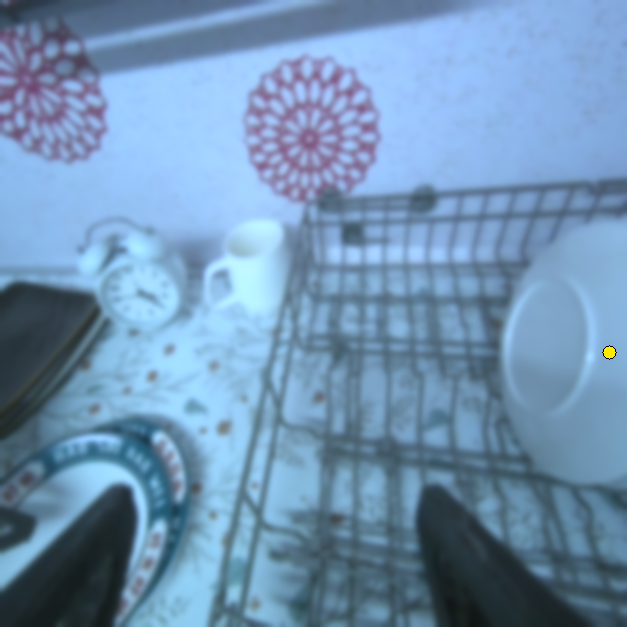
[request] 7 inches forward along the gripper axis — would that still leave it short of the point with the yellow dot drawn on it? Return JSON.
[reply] {"estimate": false}
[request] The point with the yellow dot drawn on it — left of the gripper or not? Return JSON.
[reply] {"estimate": false}
